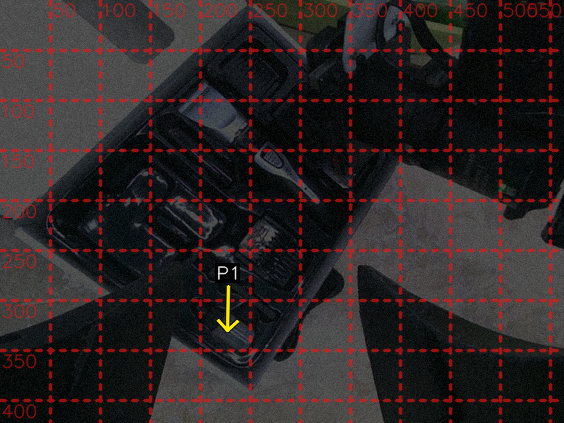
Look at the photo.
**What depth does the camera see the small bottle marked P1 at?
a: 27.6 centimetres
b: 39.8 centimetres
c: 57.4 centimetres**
a

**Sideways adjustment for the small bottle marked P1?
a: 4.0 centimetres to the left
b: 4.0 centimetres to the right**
a

